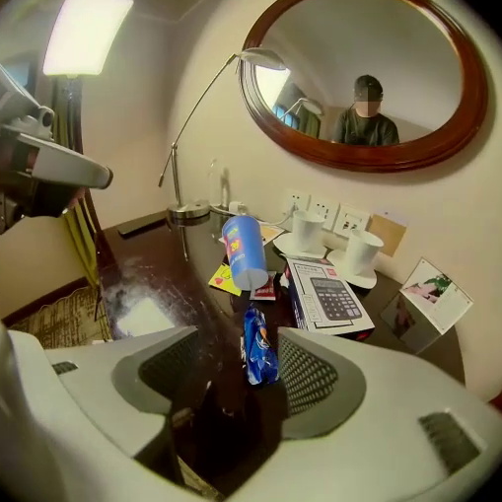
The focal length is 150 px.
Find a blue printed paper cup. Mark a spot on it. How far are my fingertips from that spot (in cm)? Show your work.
Where the fingertips would meet: at (228, 322), depth ≈ 10.7 cm
Blue printed paper cup: at (241, 233), depth ≈ 29.6 cm
Forward = object depth - fingertip depth = 29.6 - 10.7 = 18.9 cm
Right of the fingertips ≈ 1.3 cm
Down from the fingertips ≈ -9.1 cm
Total distance = sqrt(forward^2 + right^2 + down^2) = sqrt(18.9^2 + 1.3^2 + (-9.1)^2) = 21.0 cm
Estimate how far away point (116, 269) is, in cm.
29.7
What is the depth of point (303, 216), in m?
0.384
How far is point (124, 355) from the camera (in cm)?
4.6
